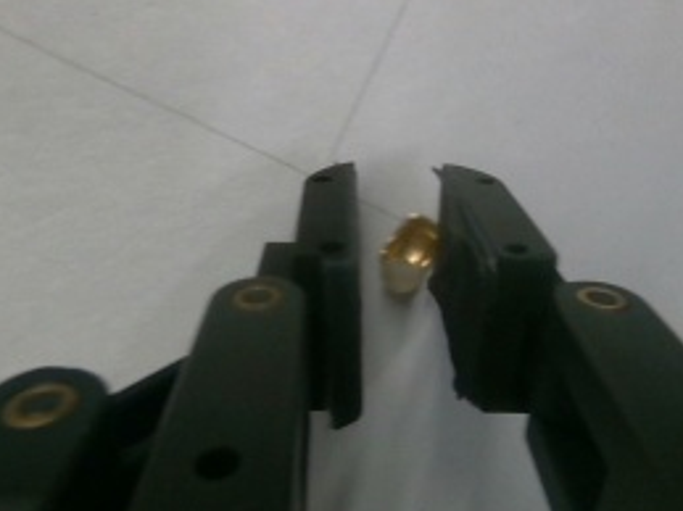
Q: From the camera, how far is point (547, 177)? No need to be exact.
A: 115 mm
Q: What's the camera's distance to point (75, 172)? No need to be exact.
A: 113 mm
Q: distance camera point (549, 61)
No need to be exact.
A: 118 mm
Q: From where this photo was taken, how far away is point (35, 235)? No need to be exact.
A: 112 mm
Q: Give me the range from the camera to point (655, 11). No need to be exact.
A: 120 mm
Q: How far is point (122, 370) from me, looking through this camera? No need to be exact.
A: 109 mm
